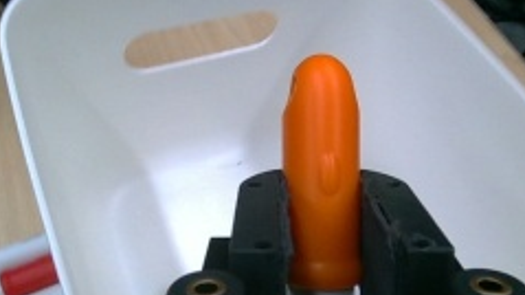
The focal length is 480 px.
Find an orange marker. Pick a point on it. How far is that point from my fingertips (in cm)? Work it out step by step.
Where the fingertips would meet: at (318, 204), depth ≈ 11.2 cm
Orange marker: at (321, 111), depth ≈ 10.5 cm
Forward = object depth − fingertip depth = 10.5 − 11.2 = -0.7 cm
Right of the fingertips ≈ 0.0 cm
Down from the fingertips ≈ -2.1 cm
Distance = √(forward² + right² + down²) = √((-0.7)² + 0.0² + (-2.1)²) = 2.2 cm
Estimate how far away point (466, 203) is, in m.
0.24
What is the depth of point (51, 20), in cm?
18.9
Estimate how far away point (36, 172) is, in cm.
13.6
